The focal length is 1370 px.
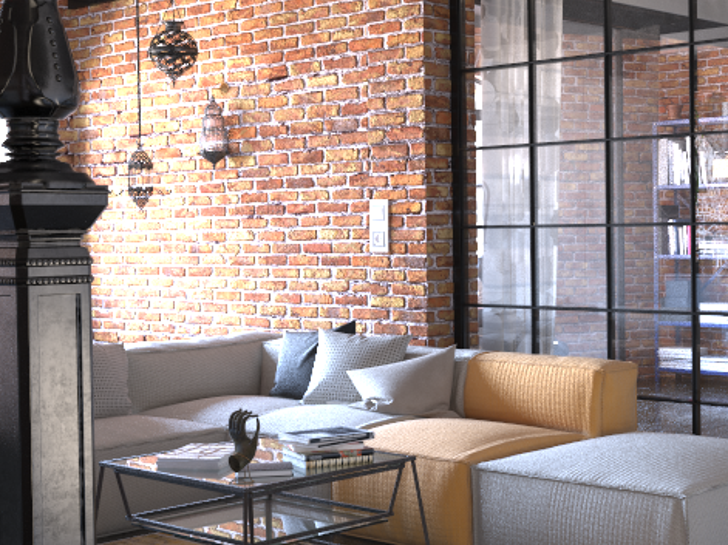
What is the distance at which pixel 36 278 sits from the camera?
240cm

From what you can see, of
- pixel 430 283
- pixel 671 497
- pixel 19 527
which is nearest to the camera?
pixel 19 527

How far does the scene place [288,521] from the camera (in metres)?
4.68

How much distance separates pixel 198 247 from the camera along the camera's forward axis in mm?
7714

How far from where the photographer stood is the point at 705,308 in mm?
5666

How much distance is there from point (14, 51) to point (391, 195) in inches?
169

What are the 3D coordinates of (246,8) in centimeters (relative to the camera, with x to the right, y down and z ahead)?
(-63, -142, 736)

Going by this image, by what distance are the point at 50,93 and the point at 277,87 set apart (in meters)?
4.84

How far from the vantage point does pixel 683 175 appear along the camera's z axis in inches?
225

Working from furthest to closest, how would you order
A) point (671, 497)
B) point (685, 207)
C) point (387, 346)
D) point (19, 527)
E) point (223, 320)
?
1. point (223, 320)
2. point (387, 346)
3. point (685, 207)
4. point (671, 497)
5. point (19, 527)

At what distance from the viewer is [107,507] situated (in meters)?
5.35

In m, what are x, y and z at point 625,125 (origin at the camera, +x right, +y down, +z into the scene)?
(1.14, -0.64, 5.92)

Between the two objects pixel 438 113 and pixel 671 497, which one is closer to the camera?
pixel 671 497

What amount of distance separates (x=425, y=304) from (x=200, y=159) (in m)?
1.86

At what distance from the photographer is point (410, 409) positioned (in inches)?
225

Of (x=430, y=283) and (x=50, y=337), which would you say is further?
(x=430, y=283)

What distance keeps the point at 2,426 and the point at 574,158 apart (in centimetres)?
406

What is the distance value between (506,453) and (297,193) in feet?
8.16

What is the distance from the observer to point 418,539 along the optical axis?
16.5ft

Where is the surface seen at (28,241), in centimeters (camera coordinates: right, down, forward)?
(-58, -5, 241)

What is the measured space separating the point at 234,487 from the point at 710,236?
2.48 meters

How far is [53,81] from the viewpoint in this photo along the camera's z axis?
2.42 metres
